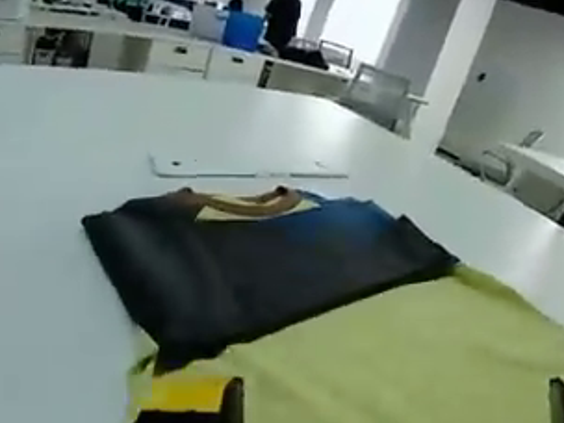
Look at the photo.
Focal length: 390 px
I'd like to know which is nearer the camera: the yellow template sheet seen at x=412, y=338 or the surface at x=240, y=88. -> the yellow template sheet seen at x=412, y=338
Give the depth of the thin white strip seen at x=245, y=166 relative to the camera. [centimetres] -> 51.5 cm
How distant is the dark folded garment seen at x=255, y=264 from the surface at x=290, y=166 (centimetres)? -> 28.2 cm
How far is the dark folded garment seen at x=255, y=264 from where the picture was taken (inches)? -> 11.8 in
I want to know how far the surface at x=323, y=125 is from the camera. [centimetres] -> 87.2 cm
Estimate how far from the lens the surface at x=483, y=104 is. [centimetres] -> 448.2 cm
